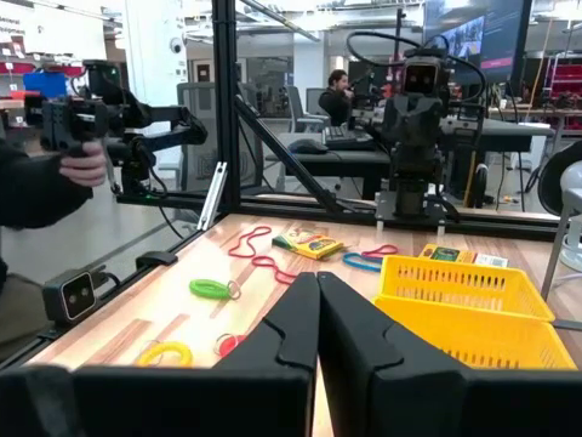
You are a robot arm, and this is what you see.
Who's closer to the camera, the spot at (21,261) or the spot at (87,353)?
spot at (87,353)
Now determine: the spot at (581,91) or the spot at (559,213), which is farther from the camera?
spot at (581,91)
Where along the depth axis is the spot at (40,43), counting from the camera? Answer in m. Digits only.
4.778
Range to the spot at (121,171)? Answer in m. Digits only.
0.892
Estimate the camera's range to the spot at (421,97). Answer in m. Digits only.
0.557
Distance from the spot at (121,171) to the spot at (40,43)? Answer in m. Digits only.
5.178
